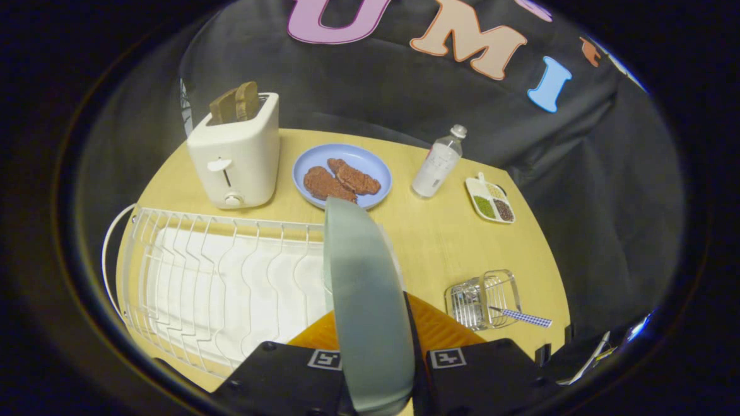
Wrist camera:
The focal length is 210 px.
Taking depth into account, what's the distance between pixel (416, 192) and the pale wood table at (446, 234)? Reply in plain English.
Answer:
Roughly 5.1 inches.
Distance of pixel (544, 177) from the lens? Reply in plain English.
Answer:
Its depth is about 32.0 inches.
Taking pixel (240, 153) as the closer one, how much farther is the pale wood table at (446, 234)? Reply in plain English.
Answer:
About 7.0 inches.
